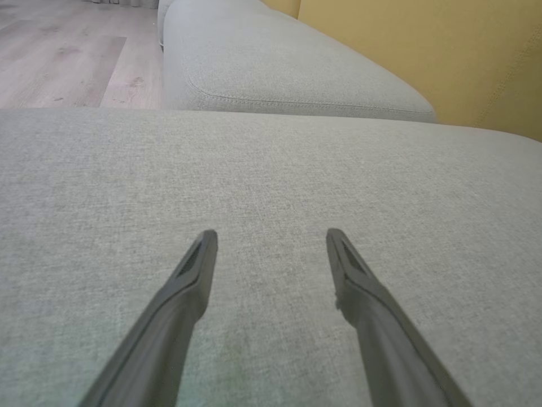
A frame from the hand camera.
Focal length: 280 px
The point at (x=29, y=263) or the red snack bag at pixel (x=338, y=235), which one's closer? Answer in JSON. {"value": null}
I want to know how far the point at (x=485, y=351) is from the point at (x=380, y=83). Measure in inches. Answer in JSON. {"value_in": 22.5}
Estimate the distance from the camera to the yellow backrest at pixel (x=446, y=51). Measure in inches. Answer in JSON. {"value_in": 25.1}
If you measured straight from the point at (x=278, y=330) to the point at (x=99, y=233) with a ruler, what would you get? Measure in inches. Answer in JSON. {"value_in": 3.9}
